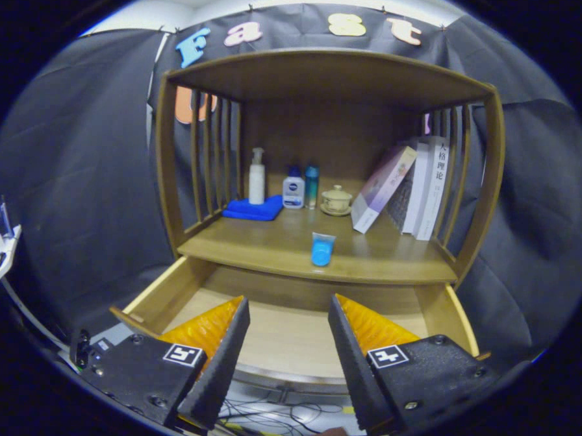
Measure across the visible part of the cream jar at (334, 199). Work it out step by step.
True size ≈ 8.4 cm
Edge pixels: (320, 199), (351, 201)
Apparent size = √((351 - 320)² + (201 - 199)²) = 31 px
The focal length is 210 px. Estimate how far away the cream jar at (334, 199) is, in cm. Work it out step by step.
Distance from the camera = focal length · true size / apparent size = 210 · 8.4 / 31 = 56.9 cm
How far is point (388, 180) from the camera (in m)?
0.40
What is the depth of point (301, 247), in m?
0.39
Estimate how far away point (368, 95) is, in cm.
40.9
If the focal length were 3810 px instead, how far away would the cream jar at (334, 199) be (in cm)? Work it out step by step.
Distance from the camera = focal length · true size / apparent size = 3810 · 8.4 / 31 = 1032.4 cm
